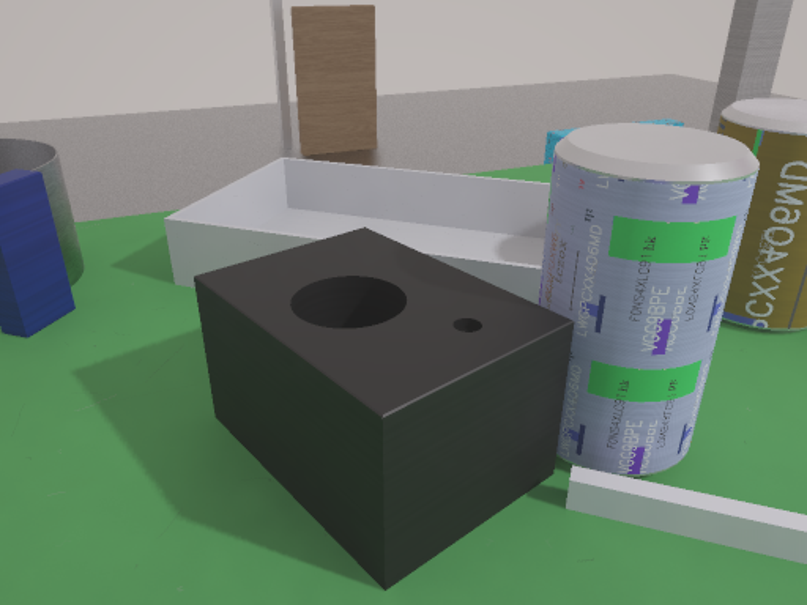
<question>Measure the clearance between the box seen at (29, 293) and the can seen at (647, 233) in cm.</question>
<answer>25.8cm</answer>
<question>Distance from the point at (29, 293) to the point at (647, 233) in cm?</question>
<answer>30.3cm</answer>
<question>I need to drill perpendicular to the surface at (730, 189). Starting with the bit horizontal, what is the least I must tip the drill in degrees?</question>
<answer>0°</answer>
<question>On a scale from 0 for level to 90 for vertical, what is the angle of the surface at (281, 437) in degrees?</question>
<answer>90°</answer>
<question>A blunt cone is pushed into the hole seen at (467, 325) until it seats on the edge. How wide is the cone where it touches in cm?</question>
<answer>1.0cm</answer>
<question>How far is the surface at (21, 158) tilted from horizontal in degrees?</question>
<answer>90°</answer>
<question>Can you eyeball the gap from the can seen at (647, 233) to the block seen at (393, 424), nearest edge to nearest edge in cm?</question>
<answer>0.5cm</answer>
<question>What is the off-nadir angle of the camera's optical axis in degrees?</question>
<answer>63°</answer>
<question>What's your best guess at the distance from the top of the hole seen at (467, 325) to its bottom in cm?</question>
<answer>0.4cm</answer>
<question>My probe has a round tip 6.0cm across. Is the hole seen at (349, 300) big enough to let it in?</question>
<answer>No</answer>
